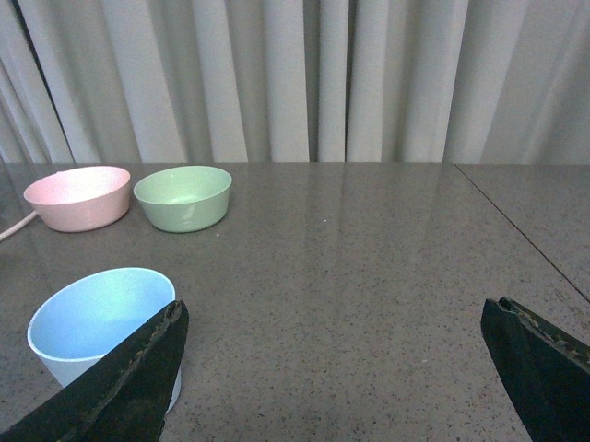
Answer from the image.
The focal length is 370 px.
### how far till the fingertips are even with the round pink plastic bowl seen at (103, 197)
approximately 0.303 m

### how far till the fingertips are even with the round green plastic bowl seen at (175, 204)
approximately 0.277 m

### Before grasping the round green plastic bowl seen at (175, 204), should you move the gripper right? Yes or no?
no

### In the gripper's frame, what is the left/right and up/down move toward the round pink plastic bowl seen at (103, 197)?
0.230 m left; 0.113 m down

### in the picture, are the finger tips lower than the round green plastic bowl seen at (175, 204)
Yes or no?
yes

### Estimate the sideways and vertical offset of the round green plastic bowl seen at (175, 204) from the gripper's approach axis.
0.138 m left; 0.109 m down

